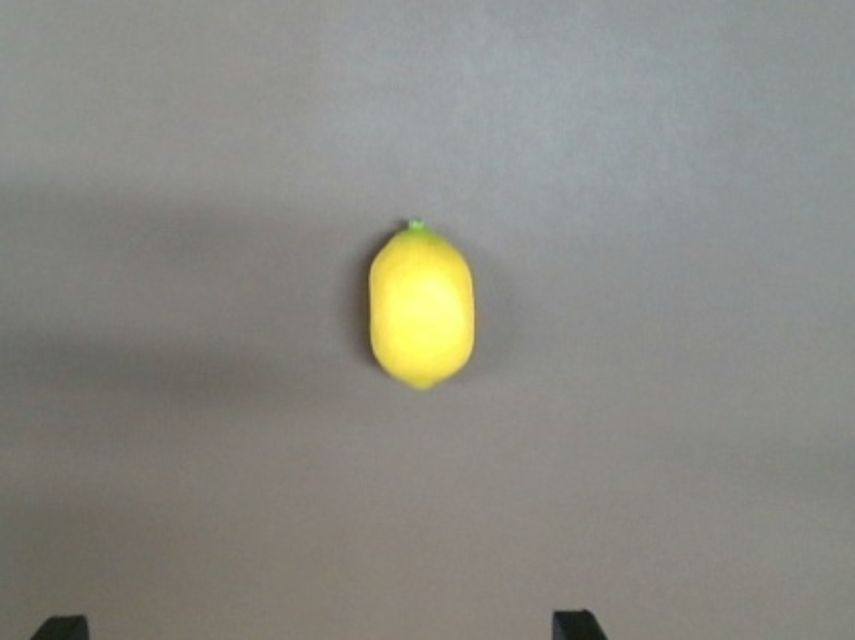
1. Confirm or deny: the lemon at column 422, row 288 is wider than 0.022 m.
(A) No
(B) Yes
(B)
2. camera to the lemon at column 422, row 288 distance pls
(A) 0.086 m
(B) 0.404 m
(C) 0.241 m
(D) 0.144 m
(B)
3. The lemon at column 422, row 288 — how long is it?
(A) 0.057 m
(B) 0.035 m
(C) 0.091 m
(C)
